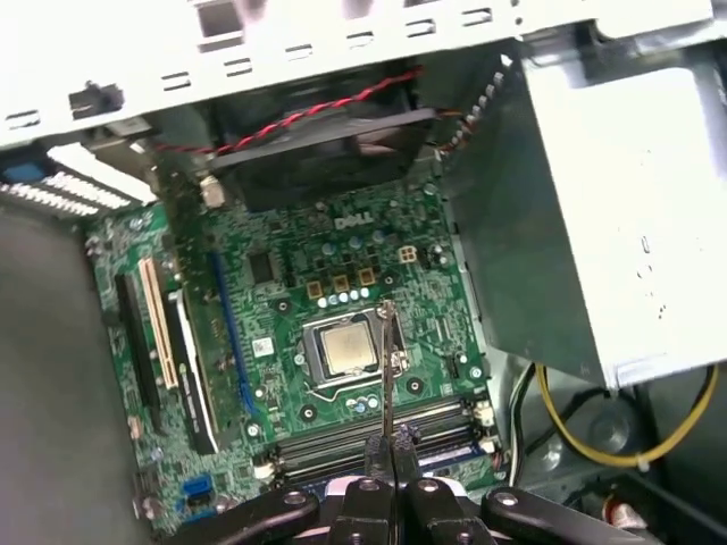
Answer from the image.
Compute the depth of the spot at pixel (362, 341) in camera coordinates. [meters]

It's about 0.307 meters away.

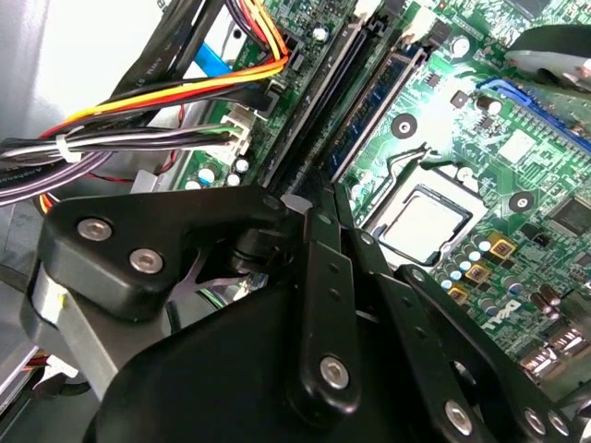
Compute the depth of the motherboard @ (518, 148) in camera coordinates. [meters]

It's about 0.172 meters away.

